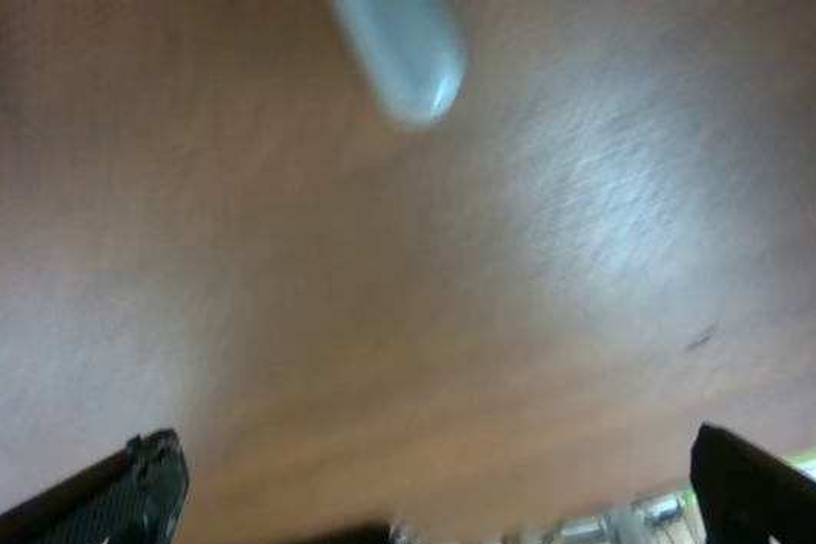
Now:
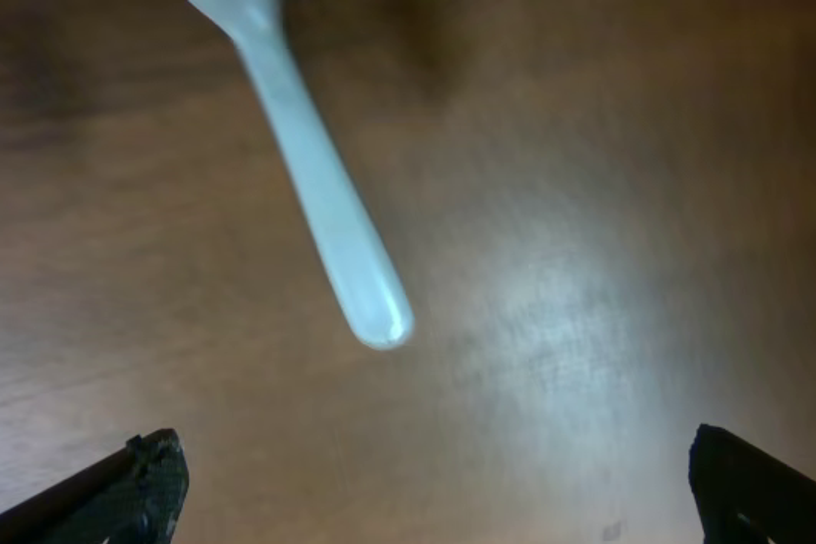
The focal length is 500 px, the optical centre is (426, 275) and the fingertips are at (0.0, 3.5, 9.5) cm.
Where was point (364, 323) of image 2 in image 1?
[403, 98]
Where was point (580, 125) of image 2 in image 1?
out of view
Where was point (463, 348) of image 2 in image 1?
[523, 114]
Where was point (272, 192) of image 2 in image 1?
out of view
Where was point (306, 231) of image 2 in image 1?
out of view
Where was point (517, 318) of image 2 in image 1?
[586, 75]
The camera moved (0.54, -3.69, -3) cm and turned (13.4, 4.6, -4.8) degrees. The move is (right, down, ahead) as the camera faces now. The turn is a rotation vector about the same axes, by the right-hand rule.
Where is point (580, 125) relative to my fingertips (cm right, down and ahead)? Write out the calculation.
Match in image 1: out of view, so can't triangulate
Estimated depth ≈ 15.2 cm
Right of the camera = (x - centre x) × depth / focal length = (580 - 426) × 15.2 / 500 = 4.7 cm
Down from the camera = (y - centre y) × depth / focal length = (125 - 275) × 15.2 / 500 = -4.6 cm
From the fingertips = (right, down, depth) - fingertips = (4.7, -4.6, 15.2) - (0.0, 3.5, 9.5) = (4.7, -8.1, 5.7) cm
Between the fingers? no
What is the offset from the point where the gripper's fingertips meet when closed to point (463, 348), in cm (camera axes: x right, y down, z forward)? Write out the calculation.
Match in image 1: (523, 114)
Lens distortion: small
With the camera's turn undone = (523, 114) rotated by (-13.4, -4.6, 4.8) degrees = (486, 244)
Disparity in y = 244 - 348 = -104 px
Pixels from centre = 244 - 275 = -31 px
Depth = (focal length × move down - pixels from centre × move ahead) / disparity = (500 × (-3.69) - (-31) × (-3)) / (-104) = (-1845 - 93) / (-104) = -1938 / (-104) = 18.6 cm
Right of the camera = (x - centre x) × depth / focal length = (463 - 426) × 18.6 / 500 = 1.4 cm
Down from the camera = (y - centre y) × depth / focal length = (348 - 275) × 18.6 / 500 = 2.7 cm
From the fingertips = (right, down, depth) - fingertips = (1.4, 2.7, 18.6) - (0.0, 3.5, 9.5) = (1.4, -0.8, 9.1) cm
Between the fingers? no
